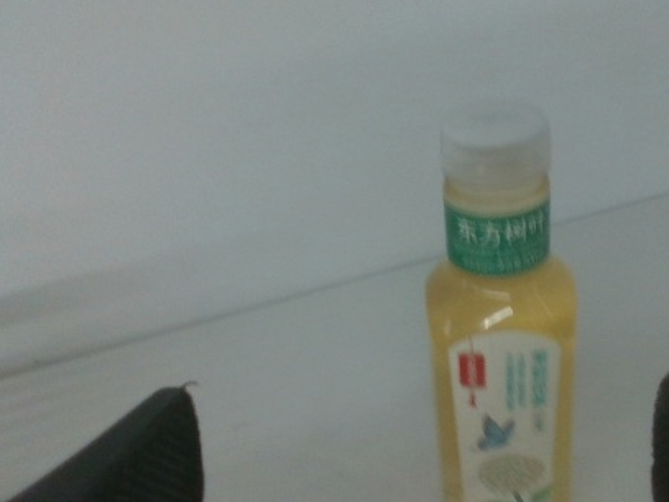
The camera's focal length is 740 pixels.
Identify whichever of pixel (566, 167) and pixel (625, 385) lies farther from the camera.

I'd go with pixel (566, 167).

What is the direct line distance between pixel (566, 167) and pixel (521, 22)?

The distance is about 4.9 in.

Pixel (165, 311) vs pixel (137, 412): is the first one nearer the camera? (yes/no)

No.

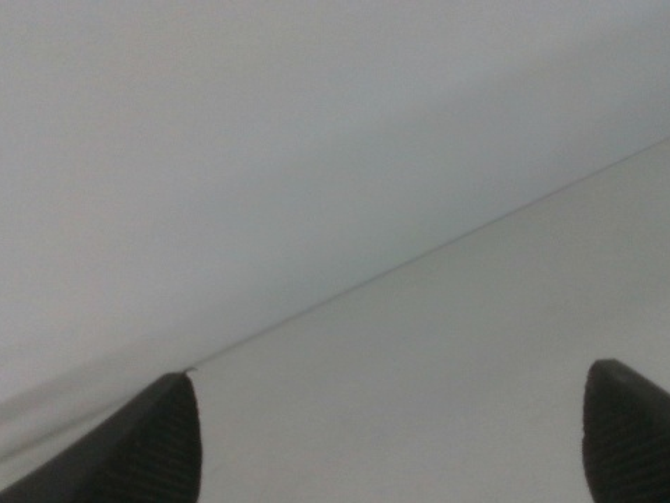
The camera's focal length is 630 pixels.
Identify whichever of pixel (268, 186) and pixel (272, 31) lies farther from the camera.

I'd go with pixel (268, 186).

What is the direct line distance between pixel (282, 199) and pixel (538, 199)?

The distance is about 12.3 in.

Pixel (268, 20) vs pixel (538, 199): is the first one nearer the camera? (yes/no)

Yes.

